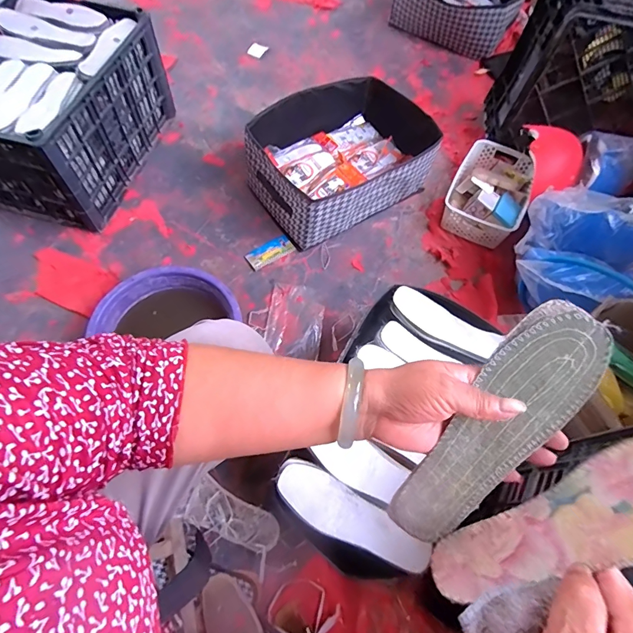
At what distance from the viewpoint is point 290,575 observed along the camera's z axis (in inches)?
27.87

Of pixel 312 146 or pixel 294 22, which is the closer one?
pixel 312 146

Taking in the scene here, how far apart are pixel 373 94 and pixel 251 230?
0.52 m

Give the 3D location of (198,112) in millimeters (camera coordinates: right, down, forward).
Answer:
(-359, -623, 1206)

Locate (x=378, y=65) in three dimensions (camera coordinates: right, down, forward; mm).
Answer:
(217, -883, 1392)

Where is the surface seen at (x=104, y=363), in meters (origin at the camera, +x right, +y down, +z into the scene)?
(-0.156, 0.035, 0.291)

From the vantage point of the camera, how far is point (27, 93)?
0.90 meters

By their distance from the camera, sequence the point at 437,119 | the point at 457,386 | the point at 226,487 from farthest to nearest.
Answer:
the point at 437,119 > the point at 226,487 > the point at 457,386

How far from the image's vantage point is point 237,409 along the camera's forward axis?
303 millimetres

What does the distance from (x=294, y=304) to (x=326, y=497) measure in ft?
1.53

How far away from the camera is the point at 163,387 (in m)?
0.31

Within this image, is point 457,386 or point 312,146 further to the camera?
point 312,146

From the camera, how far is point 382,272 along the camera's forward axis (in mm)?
1006

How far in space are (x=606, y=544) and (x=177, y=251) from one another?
38.52 inches

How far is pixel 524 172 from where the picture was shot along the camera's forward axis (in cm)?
111.2

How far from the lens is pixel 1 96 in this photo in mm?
884

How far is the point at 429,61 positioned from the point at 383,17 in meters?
0.26

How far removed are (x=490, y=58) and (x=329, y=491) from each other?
1551 mm

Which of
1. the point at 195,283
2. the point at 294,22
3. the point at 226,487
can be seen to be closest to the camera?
the point at 226,487

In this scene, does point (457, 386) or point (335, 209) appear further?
point (335, 209)

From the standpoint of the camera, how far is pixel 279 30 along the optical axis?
55.83 inches

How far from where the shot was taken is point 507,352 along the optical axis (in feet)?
1.01

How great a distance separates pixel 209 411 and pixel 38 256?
922 millimetres
